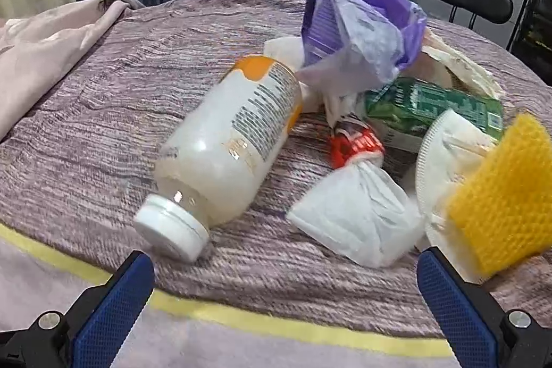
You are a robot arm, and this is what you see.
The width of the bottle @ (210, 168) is 57 millimetres.
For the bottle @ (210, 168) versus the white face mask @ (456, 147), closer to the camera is the bottle.
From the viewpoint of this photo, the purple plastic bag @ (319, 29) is 220 millimetres away.
